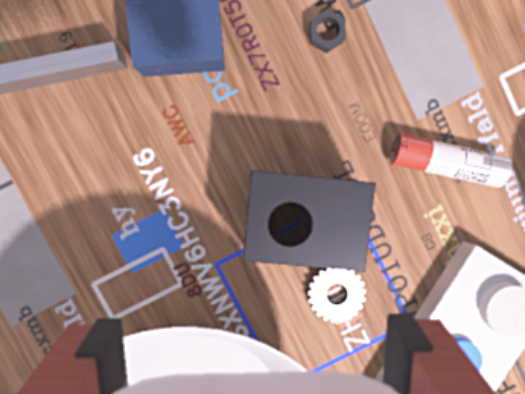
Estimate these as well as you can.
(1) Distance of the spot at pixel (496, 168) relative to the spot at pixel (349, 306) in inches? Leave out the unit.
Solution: 4.5
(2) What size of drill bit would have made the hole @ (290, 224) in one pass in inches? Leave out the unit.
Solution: 0.9
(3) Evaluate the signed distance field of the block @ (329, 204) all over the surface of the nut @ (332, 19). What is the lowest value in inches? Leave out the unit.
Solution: 2.8
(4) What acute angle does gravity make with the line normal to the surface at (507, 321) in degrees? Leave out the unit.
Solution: 0
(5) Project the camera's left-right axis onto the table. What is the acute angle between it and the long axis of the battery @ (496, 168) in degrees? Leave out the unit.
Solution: 12
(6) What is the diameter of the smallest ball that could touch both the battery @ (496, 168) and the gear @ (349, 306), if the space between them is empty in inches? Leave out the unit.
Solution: 2.6
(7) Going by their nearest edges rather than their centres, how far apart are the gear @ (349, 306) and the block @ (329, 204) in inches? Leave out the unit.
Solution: 0.2
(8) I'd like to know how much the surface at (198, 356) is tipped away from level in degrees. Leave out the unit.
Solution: 0
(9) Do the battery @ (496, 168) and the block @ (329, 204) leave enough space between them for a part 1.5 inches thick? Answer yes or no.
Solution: no
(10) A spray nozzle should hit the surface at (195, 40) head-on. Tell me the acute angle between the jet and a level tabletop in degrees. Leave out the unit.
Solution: 90
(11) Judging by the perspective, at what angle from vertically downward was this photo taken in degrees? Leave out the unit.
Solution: 3
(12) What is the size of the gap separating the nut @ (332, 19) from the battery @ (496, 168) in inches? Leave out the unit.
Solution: 2.4
